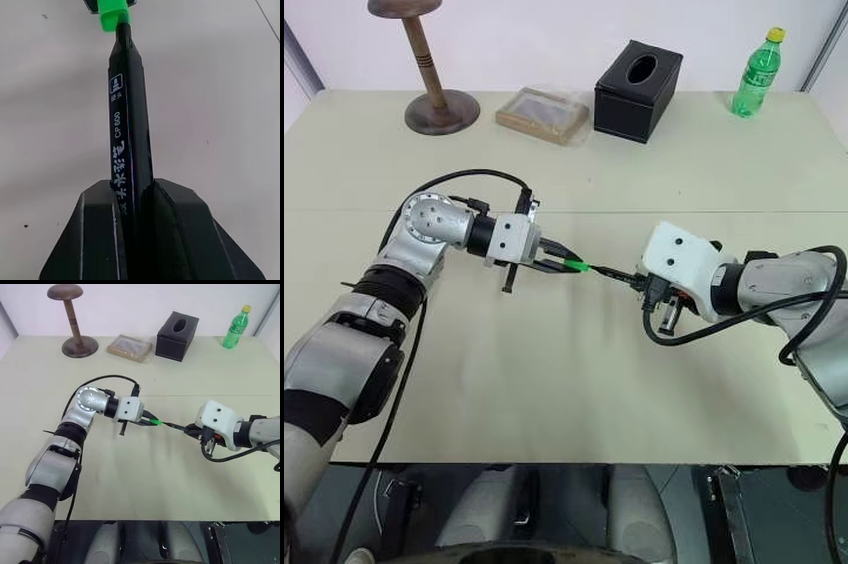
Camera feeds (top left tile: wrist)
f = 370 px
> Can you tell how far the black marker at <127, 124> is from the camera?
I'd estimate 0.101 metres.
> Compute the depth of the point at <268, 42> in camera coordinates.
I'd say 0.243 metres.
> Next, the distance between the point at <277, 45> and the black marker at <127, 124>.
It comes to 0.177 metres.
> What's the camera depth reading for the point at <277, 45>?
Estimated at 0.245 metres.
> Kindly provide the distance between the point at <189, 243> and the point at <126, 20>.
Best guess: 0.083 metres.
